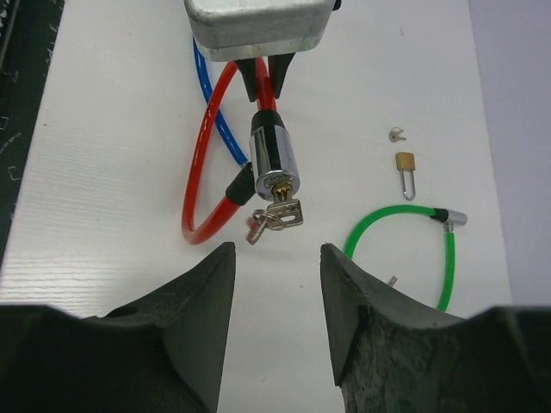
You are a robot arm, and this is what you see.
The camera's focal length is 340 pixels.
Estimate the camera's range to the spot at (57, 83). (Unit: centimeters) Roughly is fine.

34

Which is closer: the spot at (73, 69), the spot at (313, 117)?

spot at (73, 69)

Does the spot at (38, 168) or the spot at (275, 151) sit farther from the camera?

spot at (38, 168)

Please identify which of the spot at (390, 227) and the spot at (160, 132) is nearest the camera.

spot at (160, 132)

